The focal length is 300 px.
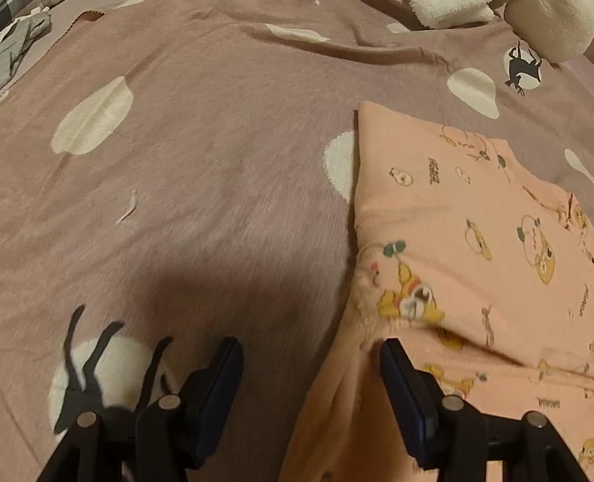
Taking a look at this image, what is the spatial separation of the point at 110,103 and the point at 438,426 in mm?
242

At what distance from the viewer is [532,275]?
0.147 metres

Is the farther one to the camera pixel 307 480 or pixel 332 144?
pixel 332 144

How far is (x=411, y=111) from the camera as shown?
20.9 cm

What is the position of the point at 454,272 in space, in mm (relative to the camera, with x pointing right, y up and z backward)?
(68, -12, -117)

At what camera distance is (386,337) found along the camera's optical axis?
0.389 feet

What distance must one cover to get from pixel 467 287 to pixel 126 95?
0.768ft

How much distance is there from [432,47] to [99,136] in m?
0.309

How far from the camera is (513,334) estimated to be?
11.4 cm

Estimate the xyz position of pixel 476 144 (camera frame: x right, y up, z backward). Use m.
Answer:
(0.140, 0.080, -0.198)

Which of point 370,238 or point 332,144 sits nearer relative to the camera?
point 370,238

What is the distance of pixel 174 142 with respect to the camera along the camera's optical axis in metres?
0.154

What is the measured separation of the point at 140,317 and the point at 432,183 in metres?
0.156

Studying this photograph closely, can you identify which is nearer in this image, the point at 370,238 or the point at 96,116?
the point at 370,238

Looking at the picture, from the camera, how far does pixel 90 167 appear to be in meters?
0.139

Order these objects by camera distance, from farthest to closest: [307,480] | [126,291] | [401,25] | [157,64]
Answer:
[401,25] > [157,64] > [126,291] > [307,480]

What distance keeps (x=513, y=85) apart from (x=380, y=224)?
369 mm

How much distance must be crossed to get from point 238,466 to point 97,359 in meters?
0.075

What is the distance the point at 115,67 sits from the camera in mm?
174

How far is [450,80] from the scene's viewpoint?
0.244 m

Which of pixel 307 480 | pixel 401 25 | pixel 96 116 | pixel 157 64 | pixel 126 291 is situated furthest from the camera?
pixel 401 25

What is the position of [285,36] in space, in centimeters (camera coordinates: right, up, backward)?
(-1.3, 17.6, -21.3)

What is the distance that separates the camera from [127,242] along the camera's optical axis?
12.5 centimetres
